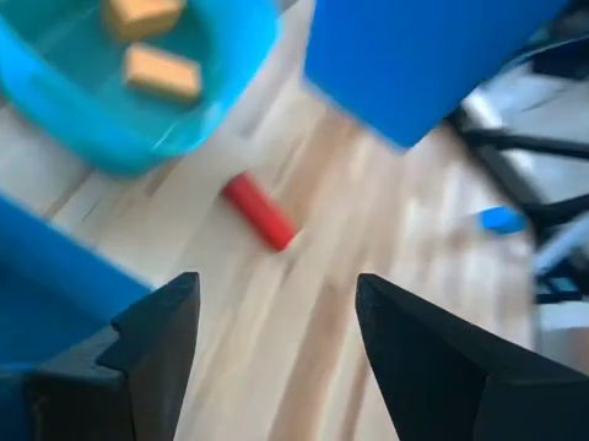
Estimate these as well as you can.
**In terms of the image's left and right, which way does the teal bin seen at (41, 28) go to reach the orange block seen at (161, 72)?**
right

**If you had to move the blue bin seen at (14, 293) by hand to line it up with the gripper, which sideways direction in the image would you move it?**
right

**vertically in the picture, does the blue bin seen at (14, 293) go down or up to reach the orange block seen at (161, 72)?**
up

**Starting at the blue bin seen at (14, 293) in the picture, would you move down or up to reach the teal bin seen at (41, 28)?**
up

